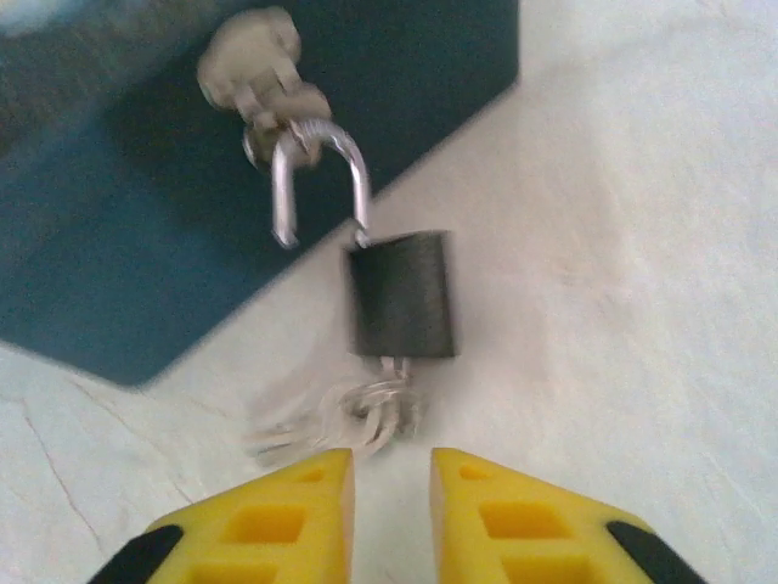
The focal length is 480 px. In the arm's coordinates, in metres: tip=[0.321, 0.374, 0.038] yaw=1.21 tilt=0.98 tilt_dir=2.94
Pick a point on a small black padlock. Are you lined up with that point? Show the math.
Small black padlock: at (398, 274)
Spot straight below the gripper: (413, 488)
Error right in the image ~ 0.003 m
Error up in the image ~ 0.041 m
Image right, in the arm's axes = (cos(yaw), sin(yaw)) = (cos(1.21), sin(1.21)) = (0.353, 0.936)
Image up, in the arm's axes = (-sin(yaw), cos(yaw)) = (-0.936, 0.353)
Move = error right * image right + error up * image up = 0.003 * (0.353, 0.936) + 0.041 * (-0.936, 0.353) = (-0.037, 0.017) m
Target = tip + move = (0.321, 0.374) + (-0.037, 0.017) = (0.284, 0.391) m
Distance to move = sqrt((-0.037)**2 + 0.017**2) = 0.041 m
Lined up (within 0.02 m)? 0.041 >= 0.02, so no
